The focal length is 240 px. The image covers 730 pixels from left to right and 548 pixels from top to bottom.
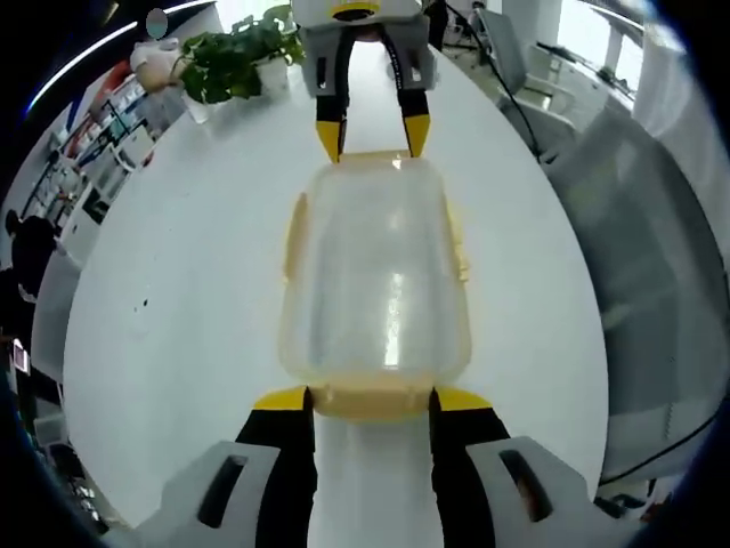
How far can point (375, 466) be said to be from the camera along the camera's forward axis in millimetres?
149

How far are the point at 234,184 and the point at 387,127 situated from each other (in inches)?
10.10

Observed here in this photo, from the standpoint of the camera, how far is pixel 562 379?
158 millimetres

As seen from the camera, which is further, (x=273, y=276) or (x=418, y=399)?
(x=273, y=276)

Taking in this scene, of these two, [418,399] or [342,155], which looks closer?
[418,399]

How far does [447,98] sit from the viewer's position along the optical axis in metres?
0.383

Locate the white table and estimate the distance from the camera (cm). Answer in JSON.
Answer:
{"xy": [183, 298], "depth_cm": 23.3}

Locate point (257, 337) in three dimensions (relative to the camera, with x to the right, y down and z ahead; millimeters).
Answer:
(-108, 59, 206)

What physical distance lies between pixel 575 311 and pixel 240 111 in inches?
31.56

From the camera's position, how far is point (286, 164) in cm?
31.5

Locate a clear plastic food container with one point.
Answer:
(376, 274)

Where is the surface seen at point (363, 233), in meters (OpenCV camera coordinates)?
(-0.008, -0.039, 0.229)

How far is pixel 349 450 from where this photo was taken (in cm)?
15.7

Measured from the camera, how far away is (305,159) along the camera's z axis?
316 mm

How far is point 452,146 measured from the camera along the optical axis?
30.3 centimetres

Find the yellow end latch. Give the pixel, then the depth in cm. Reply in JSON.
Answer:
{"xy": [371, 402], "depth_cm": 10.5}

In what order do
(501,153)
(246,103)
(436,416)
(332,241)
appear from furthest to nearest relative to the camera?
(246,103) > (501,153) > (332,241) > (436,416)

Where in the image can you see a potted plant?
[234, 57]

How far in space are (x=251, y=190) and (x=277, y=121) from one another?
214 millimetres

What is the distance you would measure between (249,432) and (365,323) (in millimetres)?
133

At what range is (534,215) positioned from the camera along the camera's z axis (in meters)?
0.240
